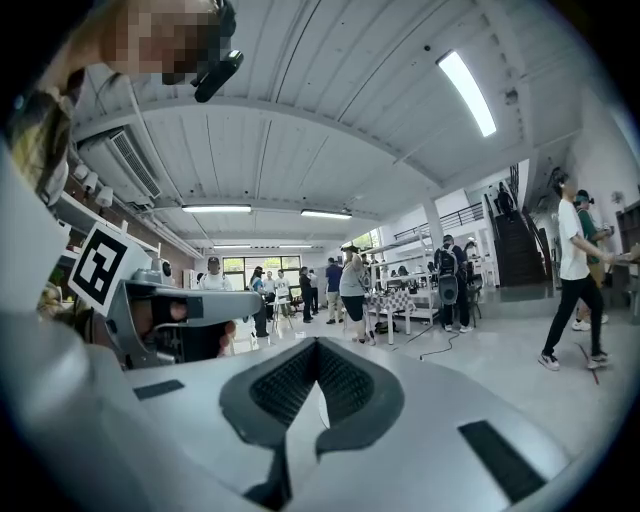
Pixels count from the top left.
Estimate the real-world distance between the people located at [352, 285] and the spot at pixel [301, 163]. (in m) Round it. 2.01 m
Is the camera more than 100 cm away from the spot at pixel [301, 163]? yes
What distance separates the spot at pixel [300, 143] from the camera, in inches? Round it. 65 in
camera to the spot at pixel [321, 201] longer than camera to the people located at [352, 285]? yes
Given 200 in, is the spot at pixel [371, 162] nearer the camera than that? yes
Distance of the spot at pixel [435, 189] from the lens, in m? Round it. 2.60 m
